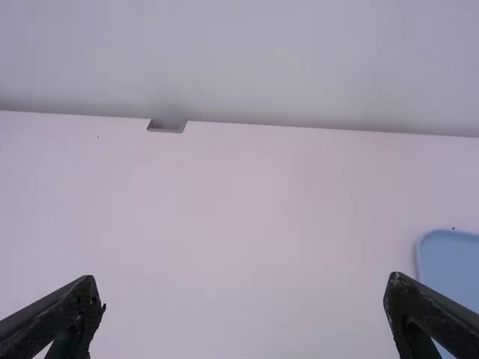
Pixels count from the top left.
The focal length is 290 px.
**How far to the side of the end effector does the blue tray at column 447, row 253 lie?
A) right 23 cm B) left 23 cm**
A)

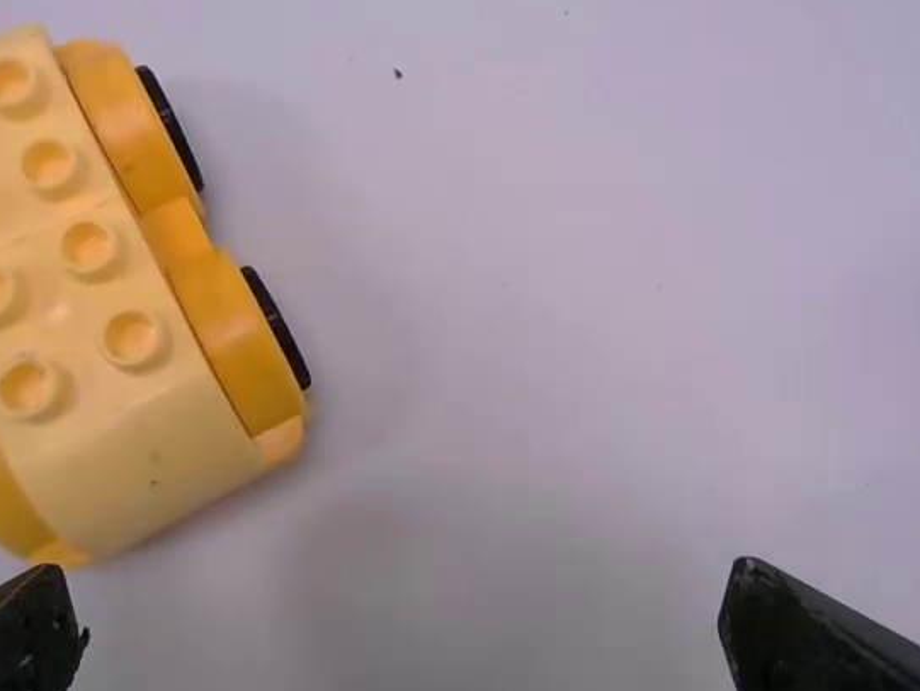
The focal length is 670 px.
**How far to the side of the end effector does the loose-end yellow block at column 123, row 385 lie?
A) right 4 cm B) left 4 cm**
B)

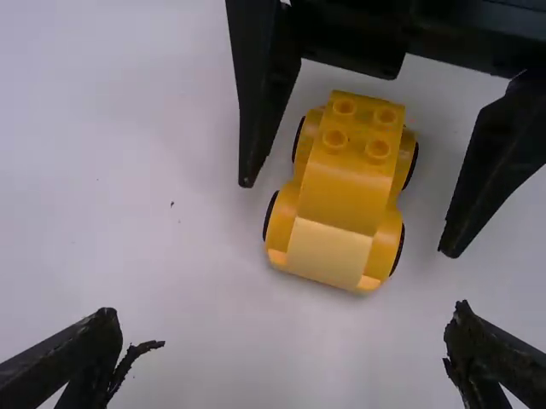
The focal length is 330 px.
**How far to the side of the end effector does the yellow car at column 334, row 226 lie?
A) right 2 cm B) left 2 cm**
A)

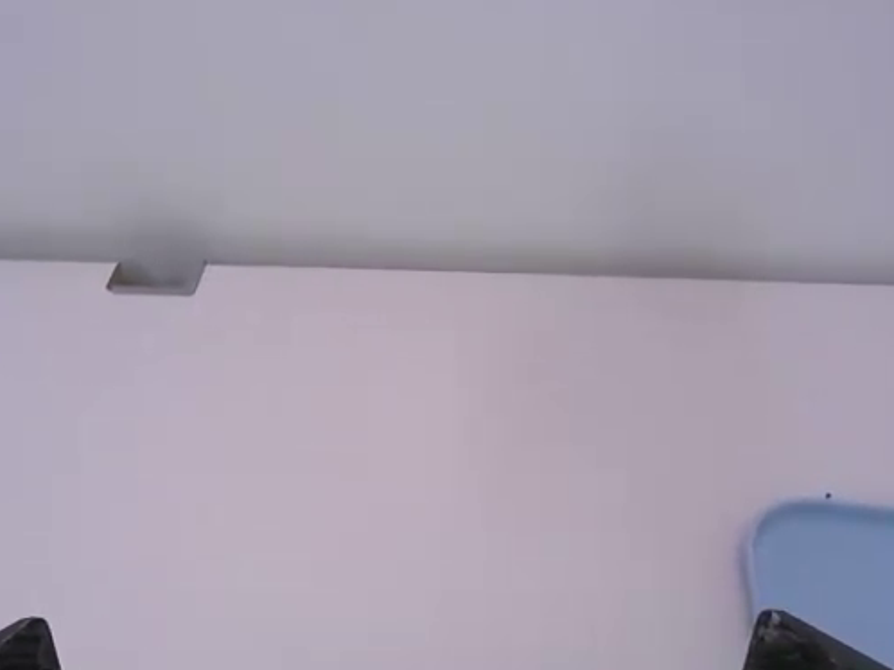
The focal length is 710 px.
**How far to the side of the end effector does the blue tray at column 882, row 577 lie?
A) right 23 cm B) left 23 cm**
A)

